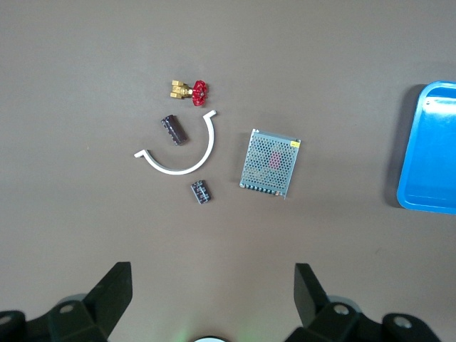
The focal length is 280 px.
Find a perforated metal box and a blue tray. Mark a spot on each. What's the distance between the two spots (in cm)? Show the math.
Perforated metal box: pixel (271, 156), depth ≈ 56.9 cm
Blue tray: pixel (426, 189), depth ≈ 60.1 cm
Offset in the image plane ≈ 35.2 cm
Depth offset = 60.1 − 56.9 = 3.2 cm
Total distance = √(offset in the image plane² + depth offset²) = √(35.2² + 3.2²) = 35.3 cm
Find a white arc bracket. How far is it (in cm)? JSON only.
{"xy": [144, 153], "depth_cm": 59.4}
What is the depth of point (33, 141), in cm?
62.3
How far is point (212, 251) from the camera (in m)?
0.654
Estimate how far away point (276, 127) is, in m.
0.595
